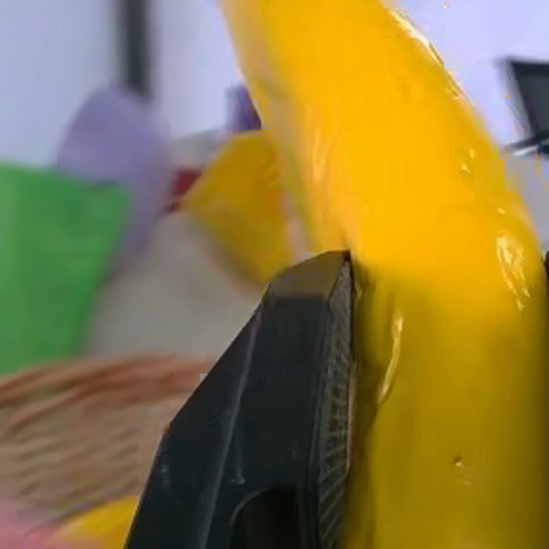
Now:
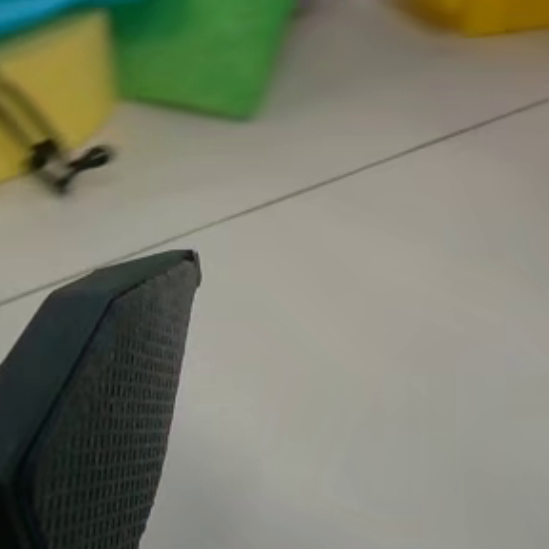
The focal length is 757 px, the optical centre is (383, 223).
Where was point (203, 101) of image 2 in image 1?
out of view
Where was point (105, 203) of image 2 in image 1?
out of view
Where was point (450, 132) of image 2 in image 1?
hidden
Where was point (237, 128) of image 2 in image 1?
hidden
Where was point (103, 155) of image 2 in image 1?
out of view
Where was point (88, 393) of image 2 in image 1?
on the gripper
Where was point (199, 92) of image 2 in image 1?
out of view
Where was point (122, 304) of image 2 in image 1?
on the gripper
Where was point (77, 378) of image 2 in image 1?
on the gripper
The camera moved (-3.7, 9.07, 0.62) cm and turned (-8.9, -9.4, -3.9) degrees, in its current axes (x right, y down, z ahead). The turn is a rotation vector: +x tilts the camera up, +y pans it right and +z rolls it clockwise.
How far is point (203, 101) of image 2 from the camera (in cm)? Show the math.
Same point in image 1: out of view, so can't triangulate
Depth by eye: about 36.9 cm
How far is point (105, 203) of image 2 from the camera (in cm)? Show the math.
Same point in image 1: out of view, so can't triangulate
Depth by eye: about 29.6 cm
